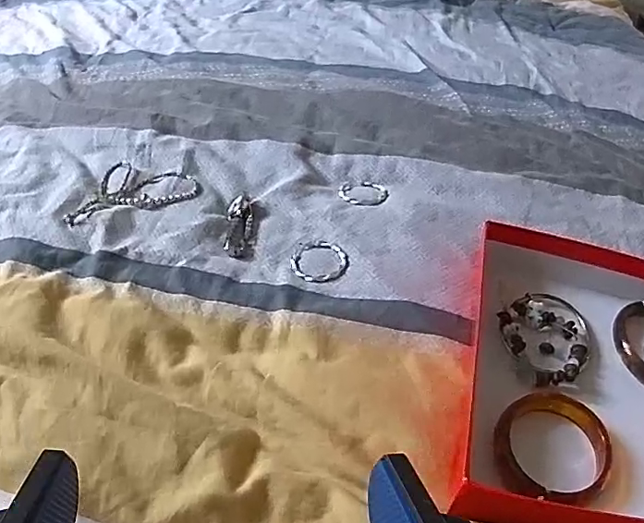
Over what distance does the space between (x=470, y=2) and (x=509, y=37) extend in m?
0.217

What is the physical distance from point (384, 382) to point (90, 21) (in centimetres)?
83.3

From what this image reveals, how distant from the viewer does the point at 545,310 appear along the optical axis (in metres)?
0.379

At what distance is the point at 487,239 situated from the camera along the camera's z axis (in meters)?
0.401

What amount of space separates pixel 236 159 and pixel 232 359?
0.747ft

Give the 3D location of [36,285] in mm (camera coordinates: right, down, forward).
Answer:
(-199, 14, 363)

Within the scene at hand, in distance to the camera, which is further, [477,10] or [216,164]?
[477,10]

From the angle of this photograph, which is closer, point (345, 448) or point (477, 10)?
point (345, 448)

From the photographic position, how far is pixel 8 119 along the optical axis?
0.569m

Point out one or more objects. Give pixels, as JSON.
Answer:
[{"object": "silver chain", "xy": [133, 192]}, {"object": "beaded bracelet", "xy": [549, 335]}, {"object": "red box", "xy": [479, 407]}, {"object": "amber bangle", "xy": [555, 446]}]

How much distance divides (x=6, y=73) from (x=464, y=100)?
615 millimetres

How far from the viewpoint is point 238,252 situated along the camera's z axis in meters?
0.411

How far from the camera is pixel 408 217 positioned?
1.471ft

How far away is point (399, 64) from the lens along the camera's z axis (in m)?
0.727

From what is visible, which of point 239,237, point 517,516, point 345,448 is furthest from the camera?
point 239,237

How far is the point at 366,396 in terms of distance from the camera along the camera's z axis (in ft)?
1.044

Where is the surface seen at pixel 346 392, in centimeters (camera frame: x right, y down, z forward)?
(1.5, 7.4, 32.0)

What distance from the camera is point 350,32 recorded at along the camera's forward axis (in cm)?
82.3
